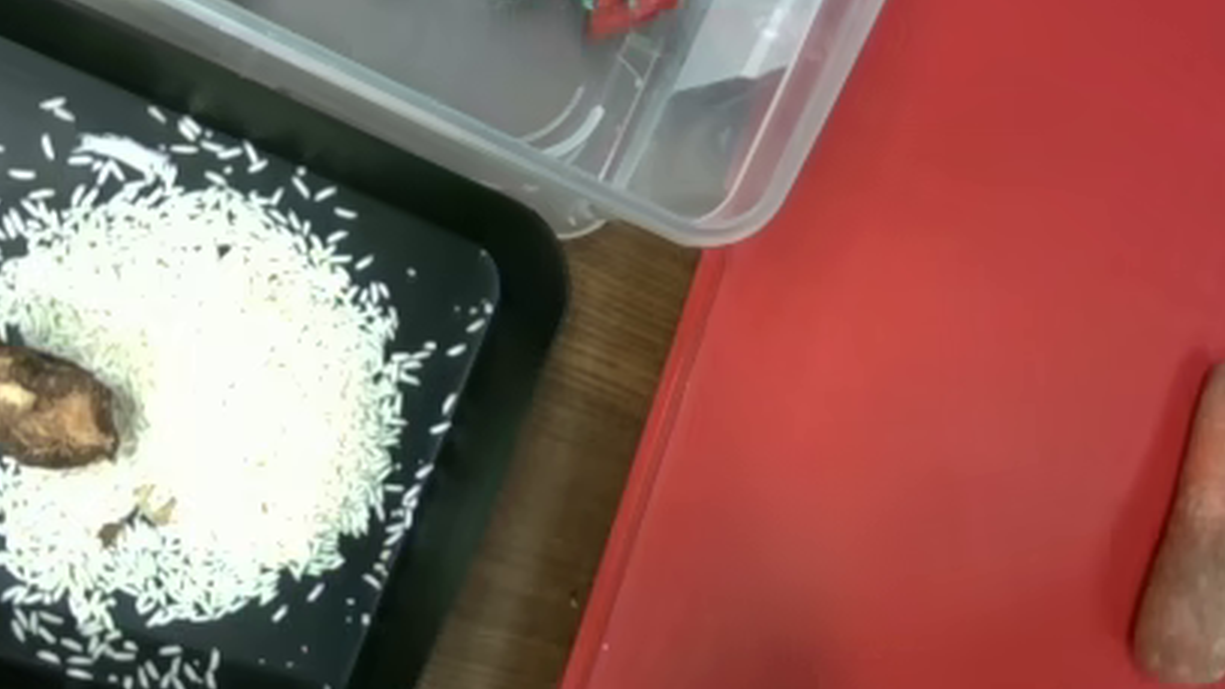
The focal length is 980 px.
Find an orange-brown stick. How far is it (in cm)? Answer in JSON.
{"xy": [1184, 627], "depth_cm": 36.9}
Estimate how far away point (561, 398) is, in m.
0.319
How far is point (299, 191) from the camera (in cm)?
28.4
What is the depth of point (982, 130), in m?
0.344
